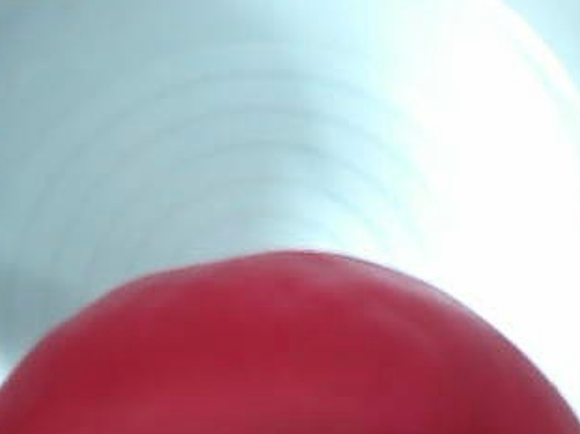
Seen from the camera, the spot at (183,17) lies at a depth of 0.157 metres.
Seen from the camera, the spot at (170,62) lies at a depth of 0.158 metres.
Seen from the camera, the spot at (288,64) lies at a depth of 0.162 metres.
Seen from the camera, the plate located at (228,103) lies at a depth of 0.161 metres.
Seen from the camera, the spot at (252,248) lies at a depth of 0.165 metres.
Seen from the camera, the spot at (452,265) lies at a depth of 0.172 metres.
